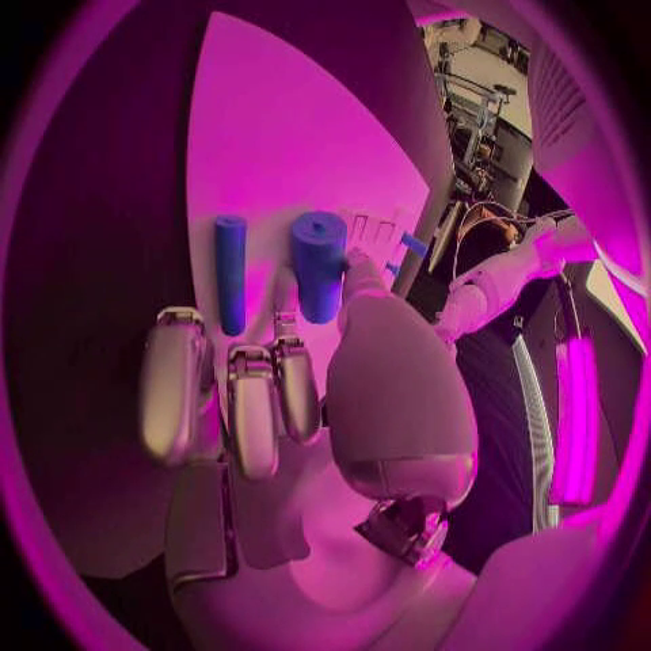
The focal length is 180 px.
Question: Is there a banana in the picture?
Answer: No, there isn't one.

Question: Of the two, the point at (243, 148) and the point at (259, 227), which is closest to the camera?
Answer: point at (243, 148)

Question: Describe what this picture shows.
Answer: A robot hand with metallic fingers reaches toward blue cylinders on a flat pale board, with everything tinted by pink-purple light and a cluttered area in the background.

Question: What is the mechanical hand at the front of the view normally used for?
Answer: It is used for gripping and moving objects.

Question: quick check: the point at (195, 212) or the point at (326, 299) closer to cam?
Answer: point at (195, 212)

